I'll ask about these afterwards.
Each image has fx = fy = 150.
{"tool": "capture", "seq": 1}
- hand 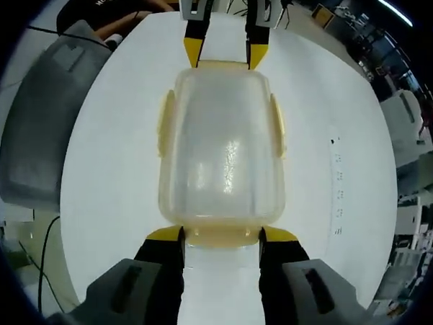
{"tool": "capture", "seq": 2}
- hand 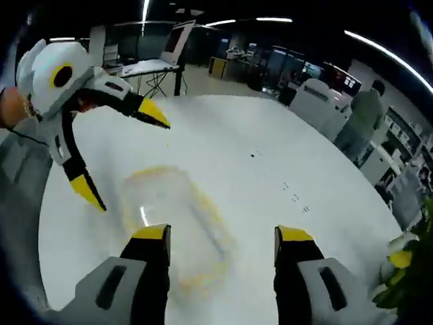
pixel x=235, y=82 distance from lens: 4.64 m
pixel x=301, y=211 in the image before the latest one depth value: 0.24 m
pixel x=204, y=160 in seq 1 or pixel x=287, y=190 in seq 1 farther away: pixel x=287, y=190 in seq 1
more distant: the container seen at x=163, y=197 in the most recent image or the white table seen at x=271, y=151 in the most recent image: the white table
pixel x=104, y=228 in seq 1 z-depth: 0.19 m
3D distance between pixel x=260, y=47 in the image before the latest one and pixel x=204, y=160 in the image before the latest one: 0.15 m
